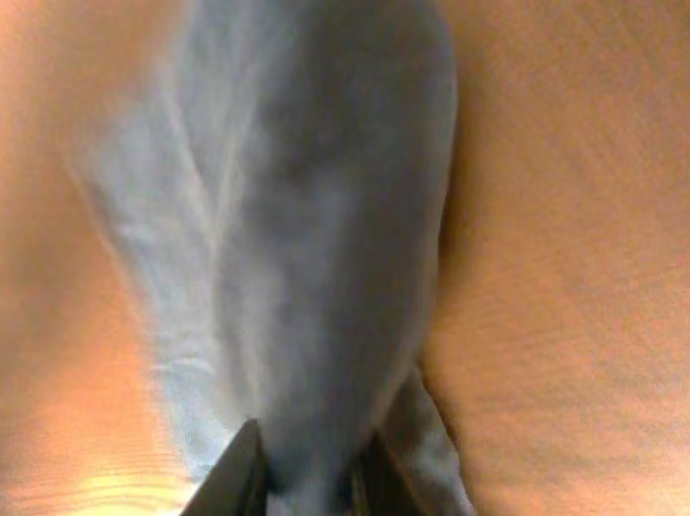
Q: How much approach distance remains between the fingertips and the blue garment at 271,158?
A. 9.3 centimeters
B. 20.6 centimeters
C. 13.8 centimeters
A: A
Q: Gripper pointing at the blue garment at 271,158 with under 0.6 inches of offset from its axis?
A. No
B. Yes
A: A
